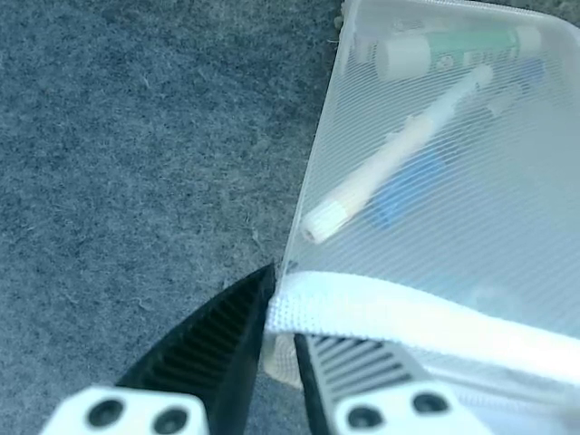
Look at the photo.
Distance between the spot at (39,312) and the glue stick near (443,46) please
Don't use digits.
Eleven inches.
How far would I have to move to get from the spot at (259,98) to the spot at (265,15) in a straight line? Don't use digits.
Two inches.
The glue stick near (443,46) is how far from the camera? Don't use digits.
Nine inches.
